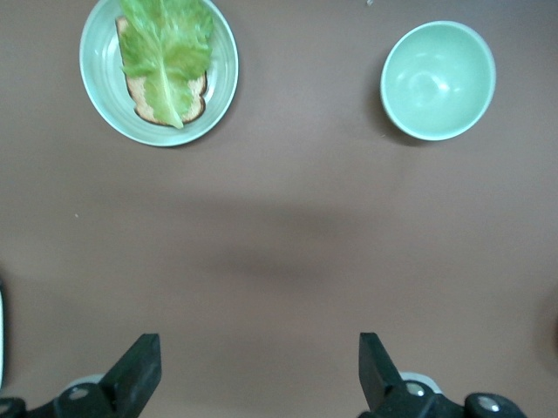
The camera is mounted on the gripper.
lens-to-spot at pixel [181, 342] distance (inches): 20.3
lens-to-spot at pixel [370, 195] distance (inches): 18.7
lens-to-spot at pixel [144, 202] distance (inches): 18.8
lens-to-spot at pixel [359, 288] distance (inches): 19.6
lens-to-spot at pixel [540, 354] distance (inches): 20.3
